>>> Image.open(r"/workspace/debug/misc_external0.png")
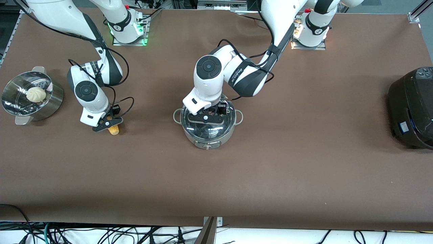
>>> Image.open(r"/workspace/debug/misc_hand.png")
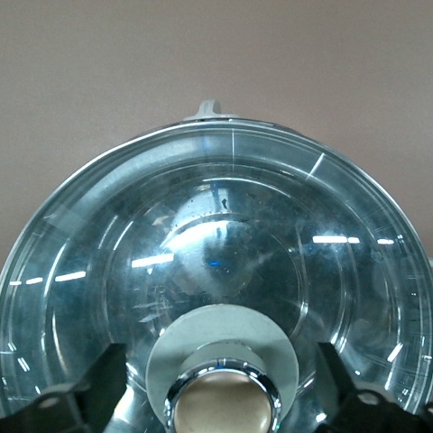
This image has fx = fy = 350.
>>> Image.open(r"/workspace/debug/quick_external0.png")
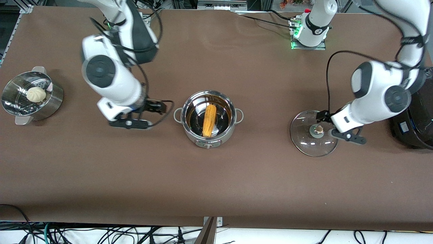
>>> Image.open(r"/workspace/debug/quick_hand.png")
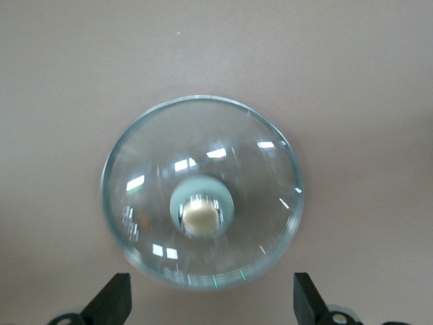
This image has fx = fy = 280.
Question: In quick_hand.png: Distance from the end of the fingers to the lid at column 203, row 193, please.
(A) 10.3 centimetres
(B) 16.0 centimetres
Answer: B

